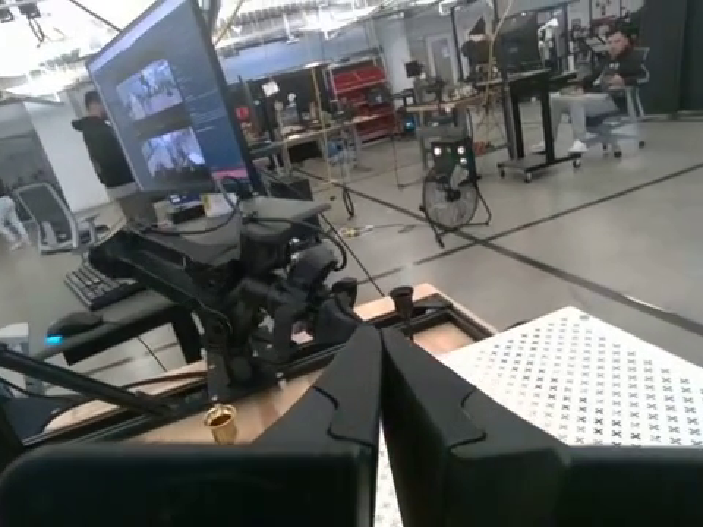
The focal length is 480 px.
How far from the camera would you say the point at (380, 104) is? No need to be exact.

around 219 inches

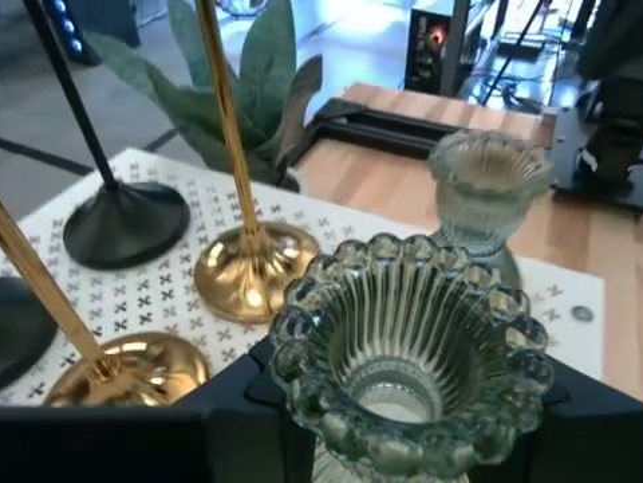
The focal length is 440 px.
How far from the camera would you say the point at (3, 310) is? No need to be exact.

around 8 inches

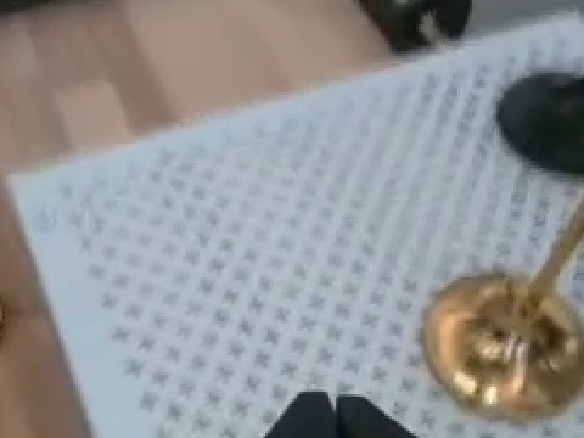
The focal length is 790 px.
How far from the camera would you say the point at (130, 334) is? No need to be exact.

around 12 inches

